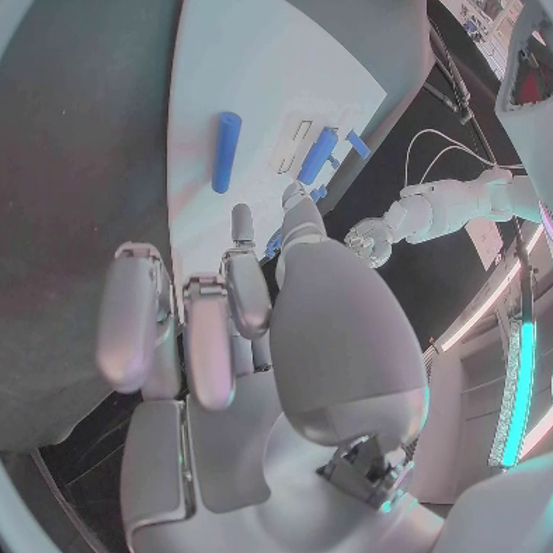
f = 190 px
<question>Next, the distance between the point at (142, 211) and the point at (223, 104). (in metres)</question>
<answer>0.081 metres.</answer>
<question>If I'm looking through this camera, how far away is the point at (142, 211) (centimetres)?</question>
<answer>11.1 centimetres.</answer>
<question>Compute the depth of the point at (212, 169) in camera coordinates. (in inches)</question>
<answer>5.1 inches.</answer>
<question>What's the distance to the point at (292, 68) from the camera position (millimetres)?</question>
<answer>103 millimetres.</answer>
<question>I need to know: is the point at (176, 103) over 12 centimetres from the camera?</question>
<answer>No.</answer>
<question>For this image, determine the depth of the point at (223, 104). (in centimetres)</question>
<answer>9.4 centimetres.</answer>
